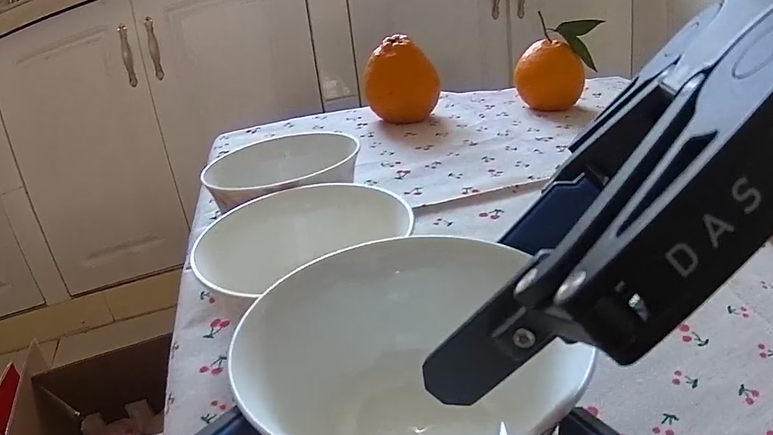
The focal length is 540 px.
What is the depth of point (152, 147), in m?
1.091
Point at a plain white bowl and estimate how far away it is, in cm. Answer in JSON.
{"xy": [282, 231], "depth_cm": 29.6}
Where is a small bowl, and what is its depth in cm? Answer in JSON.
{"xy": [282, 162], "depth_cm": 39.2}
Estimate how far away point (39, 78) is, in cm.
91.1
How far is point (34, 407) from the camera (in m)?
0.569
